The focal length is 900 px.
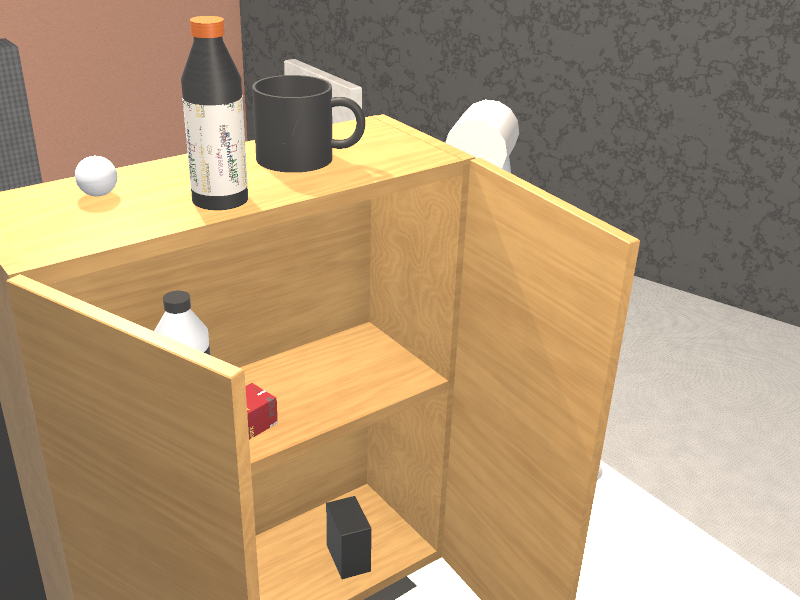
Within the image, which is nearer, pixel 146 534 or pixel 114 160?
pixel 146 534

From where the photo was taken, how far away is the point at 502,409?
1.086 m

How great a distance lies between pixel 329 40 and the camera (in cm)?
438.0

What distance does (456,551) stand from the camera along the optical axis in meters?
1.277

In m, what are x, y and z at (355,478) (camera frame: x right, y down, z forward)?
(-0.070, 0.280, 1.409)

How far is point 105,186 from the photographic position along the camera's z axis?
0.876m

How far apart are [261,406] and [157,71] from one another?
364.7cm

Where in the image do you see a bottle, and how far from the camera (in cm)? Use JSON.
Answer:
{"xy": [214, 119], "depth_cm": 82.8}

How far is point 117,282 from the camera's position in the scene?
1.013 meters

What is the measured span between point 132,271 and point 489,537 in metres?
0.572

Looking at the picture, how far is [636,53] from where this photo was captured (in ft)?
11.561

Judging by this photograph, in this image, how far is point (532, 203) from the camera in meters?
0.941

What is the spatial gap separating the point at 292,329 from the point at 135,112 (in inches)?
134.53

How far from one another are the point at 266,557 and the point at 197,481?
626 mm

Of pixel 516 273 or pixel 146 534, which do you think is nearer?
pixel 146 534

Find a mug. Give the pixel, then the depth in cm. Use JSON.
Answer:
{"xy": [298, 123], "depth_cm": 93.7}

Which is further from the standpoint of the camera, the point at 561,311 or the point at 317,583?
the point at 317,583

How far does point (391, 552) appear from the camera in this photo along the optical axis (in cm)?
130.5

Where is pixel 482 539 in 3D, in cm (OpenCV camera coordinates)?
(11.1, 32.2, 120.6)
